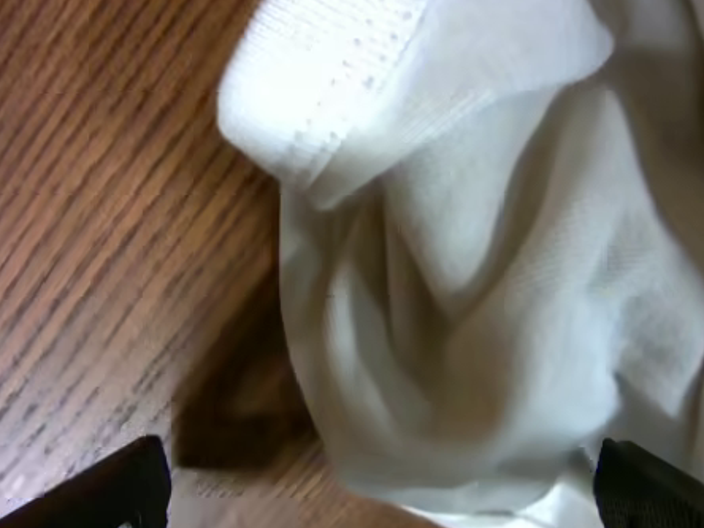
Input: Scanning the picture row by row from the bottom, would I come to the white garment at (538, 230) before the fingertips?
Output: no
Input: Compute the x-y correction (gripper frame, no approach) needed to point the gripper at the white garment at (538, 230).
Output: 2.3 cm to the right and 4.3 cm up
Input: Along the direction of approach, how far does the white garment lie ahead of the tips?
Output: approx. 0.8 cm
